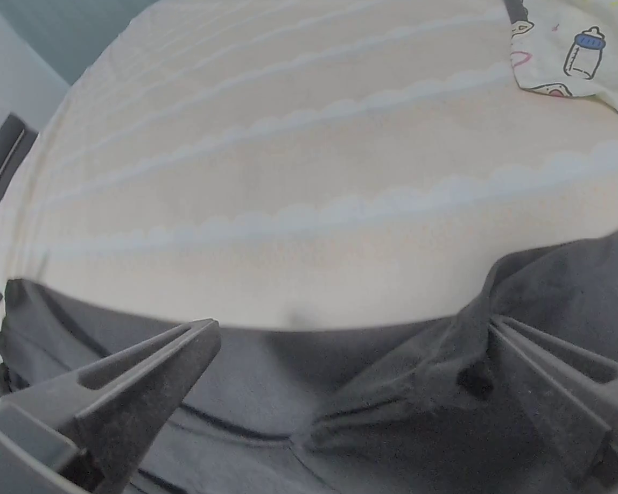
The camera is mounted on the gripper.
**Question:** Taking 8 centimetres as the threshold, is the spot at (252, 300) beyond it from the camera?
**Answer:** yes

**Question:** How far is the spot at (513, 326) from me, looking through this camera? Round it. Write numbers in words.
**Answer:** eight centimetres

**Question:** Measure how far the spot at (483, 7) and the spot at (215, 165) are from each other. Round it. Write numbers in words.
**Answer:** twenty-six centimetres

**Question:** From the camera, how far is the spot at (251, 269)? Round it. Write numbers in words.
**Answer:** fifteen centimetres

